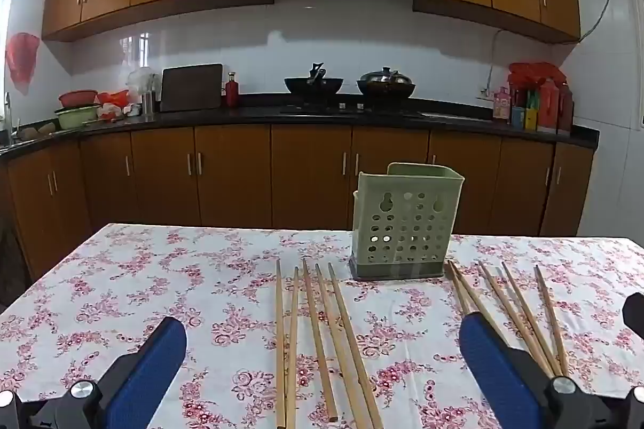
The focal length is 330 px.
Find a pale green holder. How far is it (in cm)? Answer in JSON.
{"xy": [405, 219], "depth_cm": 38.8}
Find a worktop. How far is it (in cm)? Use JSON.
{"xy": [164, 283], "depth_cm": 38.3}
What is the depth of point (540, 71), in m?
1.629
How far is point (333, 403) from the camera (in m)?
0.235
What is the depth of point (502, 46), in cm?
175.6
